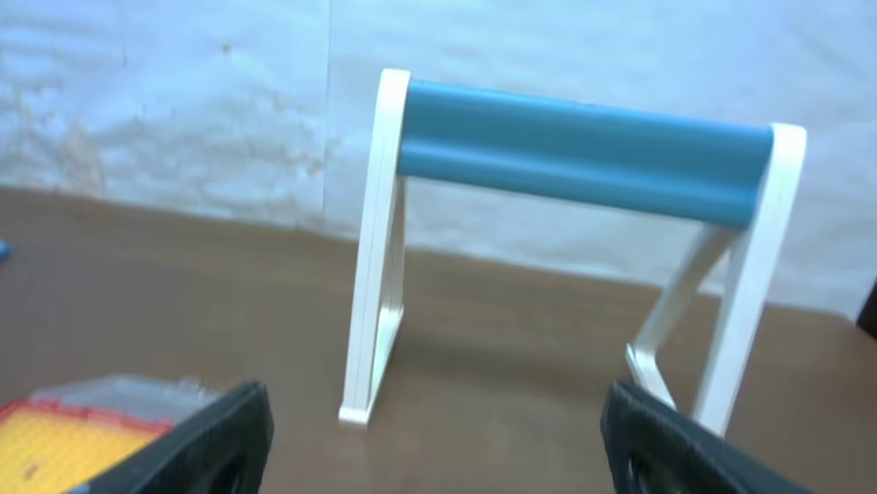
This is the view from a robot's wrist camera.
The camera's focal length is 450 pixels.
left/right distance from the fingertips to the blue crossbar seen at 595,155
0.110 meters to the right.
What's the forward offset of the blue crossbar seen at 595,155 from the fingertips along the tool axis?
0.250 meters.
